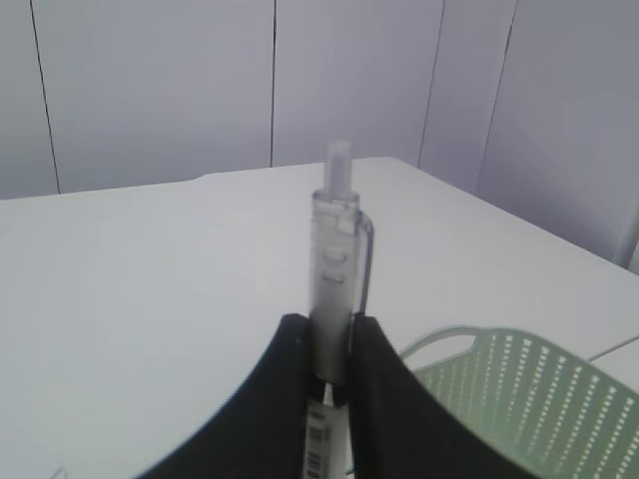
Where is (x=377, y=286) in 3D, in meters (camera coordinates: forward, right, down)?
(0.566, 0.067, 0.074)

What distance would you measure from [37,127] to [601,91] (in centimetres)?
90.2

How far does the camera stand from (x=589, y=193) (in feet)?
2.570

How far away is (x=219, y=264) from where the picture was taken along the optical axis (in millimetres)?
584

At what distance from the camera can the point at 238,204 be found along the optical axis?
75.8 centimetres

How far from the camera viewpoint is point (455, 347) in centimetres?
47.0

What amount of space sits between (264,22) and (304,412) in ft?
3.006

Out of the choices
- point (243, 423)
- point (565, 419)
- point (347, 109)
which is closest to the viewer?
point (243, 423)

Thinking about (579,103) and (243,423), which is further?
(579,103)

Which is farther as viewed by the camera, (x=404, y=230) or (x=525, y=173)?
(x=525, y=173)

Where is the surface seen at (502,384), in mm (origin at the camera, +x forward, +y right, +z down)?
(362, 134, 118)

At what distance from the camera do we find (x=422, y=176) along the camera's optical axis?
3.136 ft

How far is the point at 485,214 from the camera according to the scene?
0.801 meters

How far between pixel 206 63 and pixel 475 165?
0.578 metres

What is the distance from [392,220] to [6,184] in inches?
25.64

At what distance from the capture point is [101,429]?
1.170ft

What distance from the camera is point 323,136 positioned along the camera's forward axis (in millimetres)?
1061
